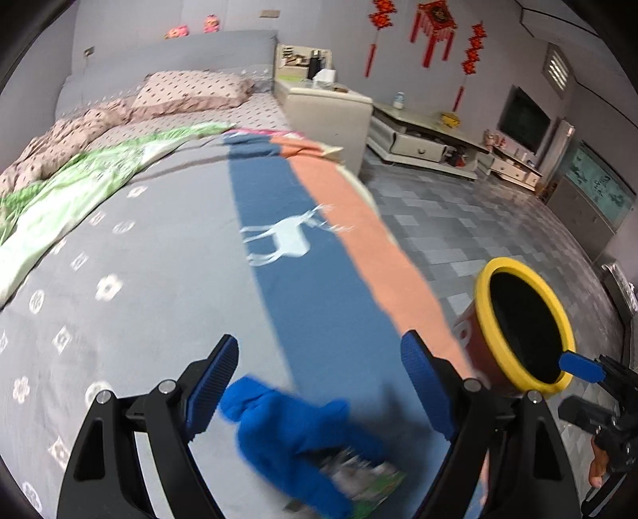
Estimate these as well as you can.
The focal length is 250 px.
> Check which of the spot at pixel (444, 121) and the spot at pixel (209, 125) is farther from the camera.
Probably the spot at pixel (444, 121).
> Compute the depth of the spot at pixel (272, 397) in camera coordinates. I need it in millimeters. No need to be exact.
The camera is 184 mm from the spot at pixel (272, 397).
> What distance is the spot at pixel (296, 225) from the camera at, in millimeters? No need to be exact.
I'd say 363 mm.
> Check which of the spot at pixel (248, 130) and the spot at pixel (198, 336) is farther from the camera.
The spot at pixel (248, 130), by depth.
